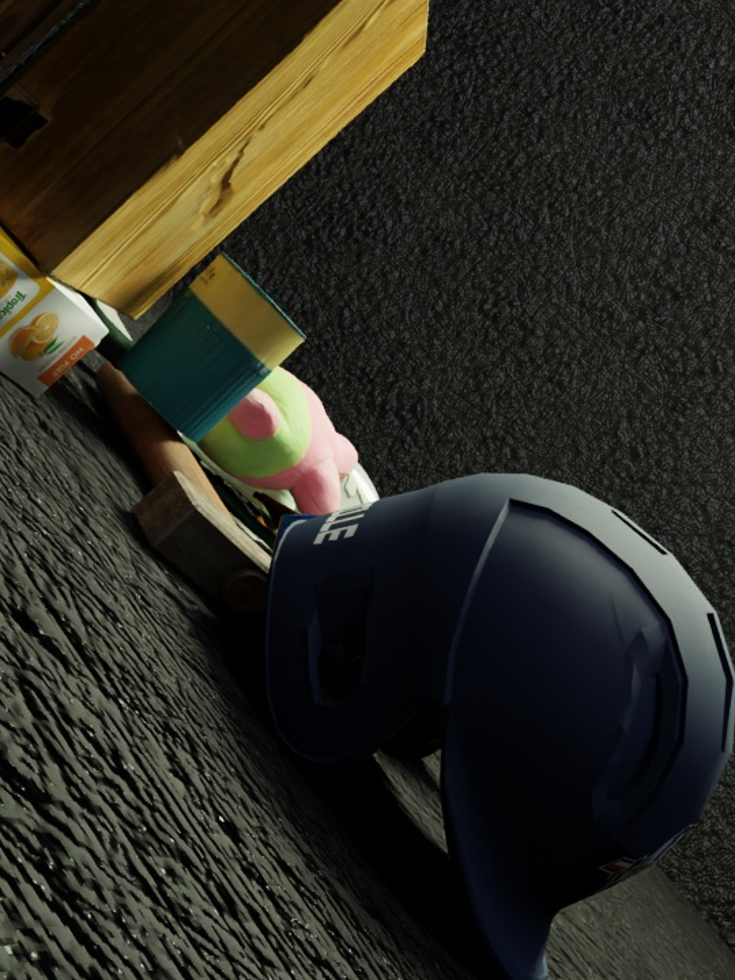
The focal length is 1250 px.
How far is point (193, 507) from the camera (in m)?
0.828
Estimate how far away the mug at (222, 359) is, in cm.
86.8
